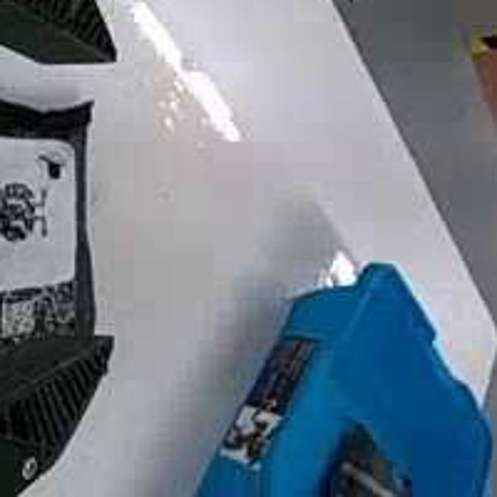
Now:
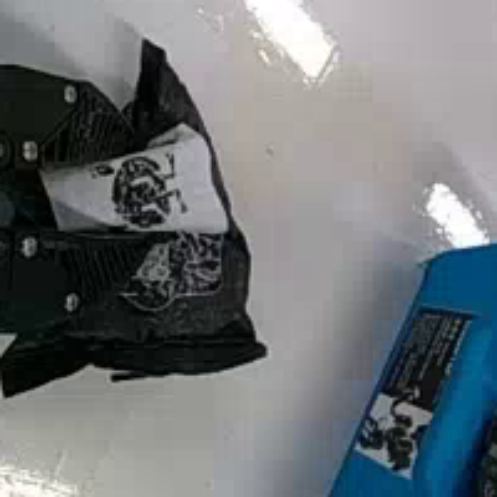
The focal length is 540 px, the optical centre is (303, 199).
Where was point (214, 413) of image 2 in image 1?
[100, 408]
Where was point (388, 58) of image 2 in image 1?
[271, 131]
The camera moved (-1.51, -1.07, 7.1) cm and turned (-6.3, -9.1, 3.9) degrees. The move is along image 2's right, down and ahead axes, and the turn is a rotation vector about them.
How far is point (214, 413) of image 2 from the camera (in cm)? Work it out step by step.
Same point in image 1: (100, 408)
Lens distortion: small
Without the rotation = (100, 408) rotated by (6.3, 9.1, -3.9) degrees = (210, 344)
Shift in y = 344 − 413 = -69 px
Pixels from centre = 344 − 199 = 145 px
Depth = (focal length × move down − pixels from centre × move ahead) ÷ shift = (540 × (-1.07) − 145 × 7.1) ÷ (-69) = (-577.8 − 1029.5) ÷ (-69) = -1607.3 ÷ (-69) = 23.3 cm
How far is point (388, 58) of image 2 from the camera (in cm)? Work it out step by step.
Same point in image 1: (271, 131)
Lens distortion: small
Without the rotation = (271, 131) rotated by (6.3, 9.1, -3.9) degrees = (350, 69)
Shift in x = 350 − 388 = -38 px
Pixels from centre = 350 − 303 = 47 px
Depth = (focal length × move right − pixels from centre × move ahead) ÷ shift = (540 × (-1.51) − 47 × 7.1) ÷ (-38) = (-815.4 − 333.7) ÷ (-38) = -1149.1 ÷ (-38) = 30.2 cm
